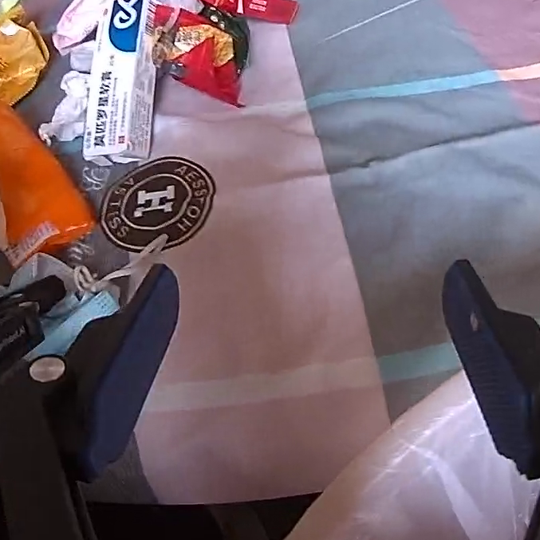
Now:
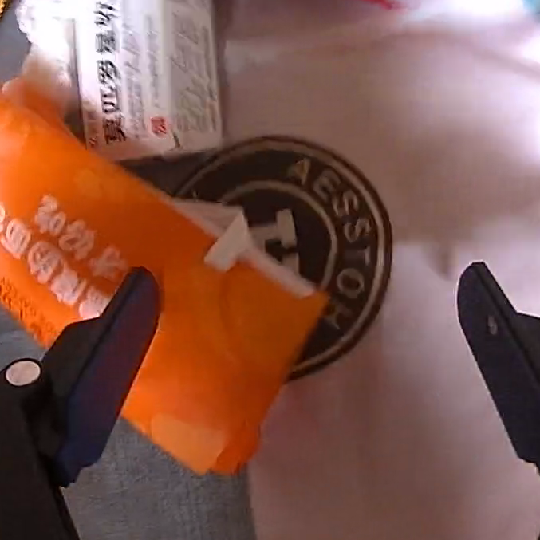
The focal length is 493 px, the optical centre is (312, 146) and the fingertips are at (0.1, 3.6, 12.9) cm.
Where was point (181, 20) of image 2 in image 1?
[139, 97]
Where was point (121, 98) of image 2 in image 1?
[106, 126]
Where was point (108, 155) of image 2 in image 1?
[94, 153]
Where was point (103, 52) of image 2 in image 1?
[100, 105]
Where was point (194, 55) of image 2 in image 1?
[142, 114]
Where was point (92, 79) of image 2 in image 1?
[93, 117]
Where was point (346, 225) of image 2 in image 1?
[196, 191]
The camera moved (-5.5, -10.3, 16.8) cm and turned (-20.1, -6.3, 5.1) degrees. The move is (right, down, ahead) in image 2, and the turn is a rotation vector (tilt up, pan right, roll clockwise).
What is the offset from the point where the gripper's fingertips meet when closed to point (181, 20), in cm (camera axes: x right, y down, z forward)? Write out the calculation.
In image 1: (139, 97)
Lens distortion: small
With the camera's turn undone = (139, 97) rotated by (20.1, 6.3, -5.1) degrees = (173, -72)
Parallax in y = -72 − 20 = -92 px
Pixels from centre = -72 − 146 = -218 px
Depth = (focal length × move down − pixels from centre × move ahead) / parallax = (493 × (-10.3) − (-218) × 16.8) / (-92) = (-5077.9 − (-3662.4)) / (-92) = -1415.5 / (-92) = 15.4 cm
Right of the camera ≈ -4.3 cm
Down from the camera ≈ -4.1 cm
From the fingertips = (right, down, depth) − fingertips = (-4.3, -4.1, 15.4) − (0.1, 3.6, 12.9) = (-4.4, -7.7, 2.5) cm
Between the fingers? no
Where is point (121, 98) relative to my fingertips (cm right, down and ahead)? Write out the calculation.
In image 1: (106, 126)
Lens distortion: large, but it has little effect on this depth
With the camera's turn undone = (106, 126) rotated by (20.1, 6.3, -5.1) degrees = (146, -35)
Parallax in y = -35 − 98 = -133 px
Pixels from centre = -35 − 146 = -181 px
Depth = (focal length × move down − pixels from centre × move ahead) / parallax = (493 × (-10.3) − (-181) × 16.8) / (-133) = (-5077.9 − (-3040.8)) / (-133) = -2037.1 / (-133) = 15.3 cm
Right of the camera ≈ -6.3 cm
Down from the camera ≈ -1.6 cm
From the fingertips = (right, down, depth) − fingertips = (-6.3, -1.6, 15.3) − (0.1, 3.6, 12.9) = (-6.4, -5.2, 2.4) cm
Between the fingers? no
